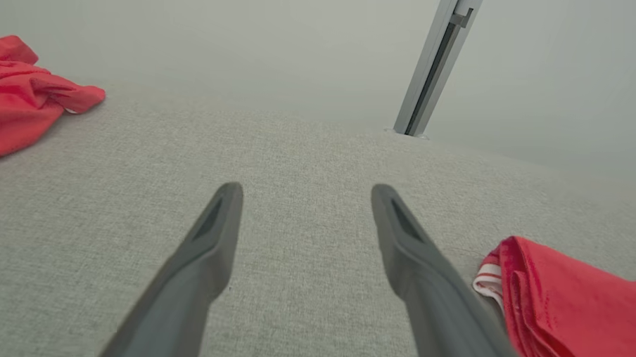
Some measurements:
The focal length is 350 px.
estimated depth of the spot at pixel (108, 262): 20 cm
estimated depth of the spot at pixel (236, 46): 65 cm
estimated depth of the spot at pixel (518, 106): 71 cm
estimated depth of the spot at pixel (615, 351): 18 cm
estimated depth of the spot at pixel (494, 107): 71 cm
